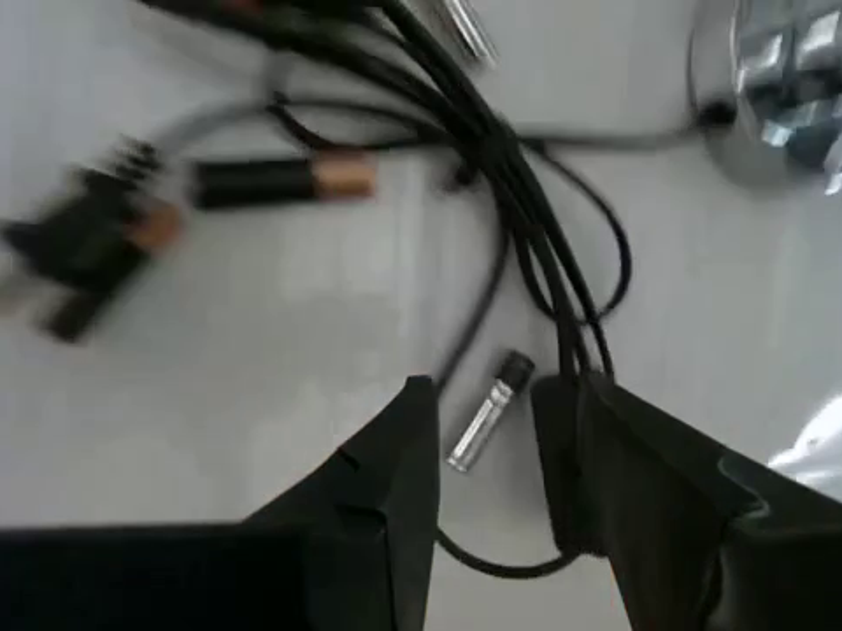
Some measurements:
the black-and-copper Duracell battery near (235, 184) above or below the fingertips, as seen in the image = above
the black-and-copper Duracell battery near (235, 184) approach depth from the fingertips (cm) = 6.4
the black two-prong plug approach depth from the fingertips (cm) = 4.0
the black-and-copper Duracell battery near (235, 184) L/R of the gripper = left
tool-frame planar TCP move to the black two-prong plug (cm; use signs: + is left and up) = (10.1, 2.3)
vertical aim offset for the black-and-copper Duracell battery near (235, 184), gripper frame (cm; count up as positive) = 3.4
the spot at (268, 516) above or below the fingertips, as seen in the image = below
